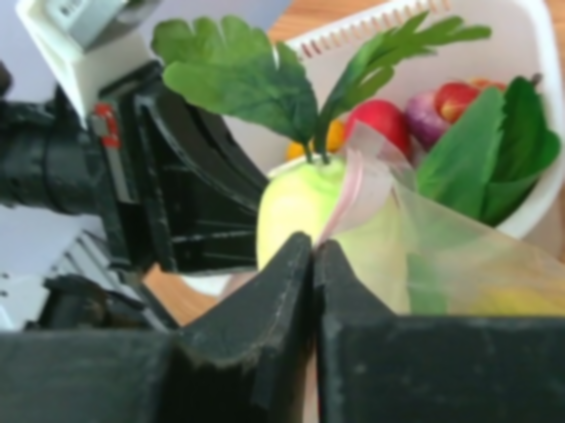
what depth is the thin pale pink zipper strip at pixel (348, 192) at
0.174 meters.

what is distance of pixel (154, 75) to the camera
0.237 meters.

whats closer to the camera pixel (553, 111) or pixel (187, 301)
Pixel (553, 111).

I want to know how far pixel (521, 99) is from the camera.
0.306 meters.

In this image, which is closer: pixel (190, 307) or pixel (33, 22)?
Pixel (33, 22).

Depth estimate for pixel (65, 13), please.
0.194 meters.

